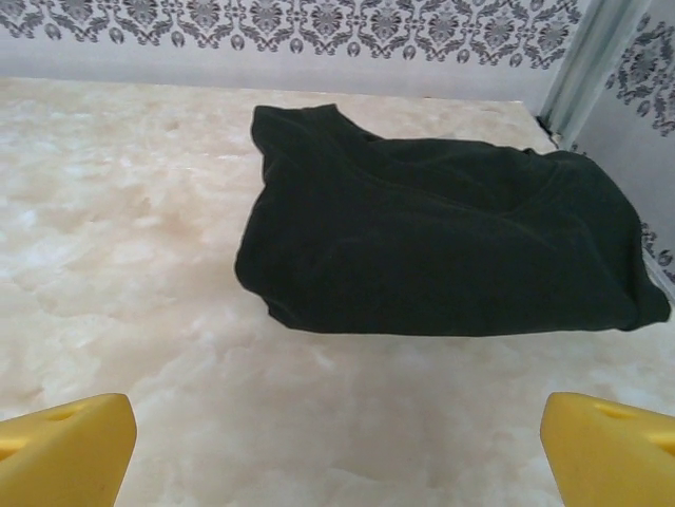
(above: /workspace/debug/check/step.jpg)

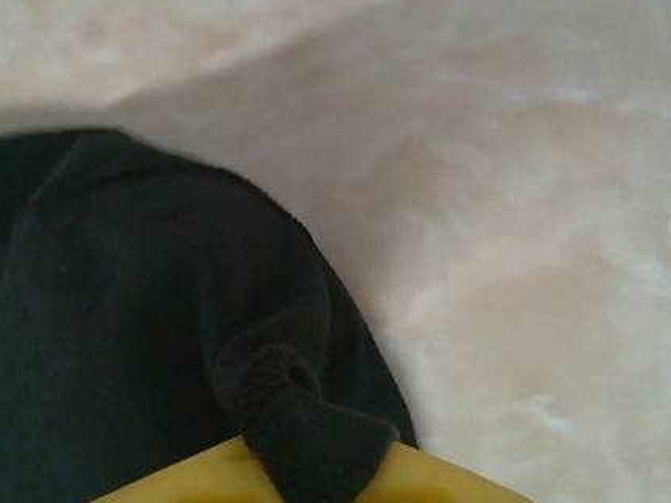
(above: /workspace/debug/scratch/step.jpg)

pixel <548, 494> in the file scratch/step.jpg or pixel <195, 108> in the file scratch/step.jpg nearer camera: pixel <548, 494> in the file scratch/step.jpg
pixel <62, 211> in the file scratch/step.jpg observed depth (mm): 238
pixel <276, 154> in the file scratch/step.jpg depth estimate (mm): 267
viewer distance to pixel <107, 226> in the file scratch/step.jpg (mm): 228
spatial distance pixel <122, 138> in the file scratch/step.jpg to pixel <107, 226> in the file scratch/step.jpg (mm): 61
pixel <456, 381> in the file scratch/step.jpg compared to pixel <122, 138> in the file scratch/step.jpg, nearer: pixel <456, 381> in the file scratch/step.jpg
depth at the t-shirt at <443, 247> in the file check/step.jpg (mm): 225
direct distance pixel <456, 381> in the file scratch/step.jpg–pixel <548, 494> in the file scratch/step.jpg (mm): 47
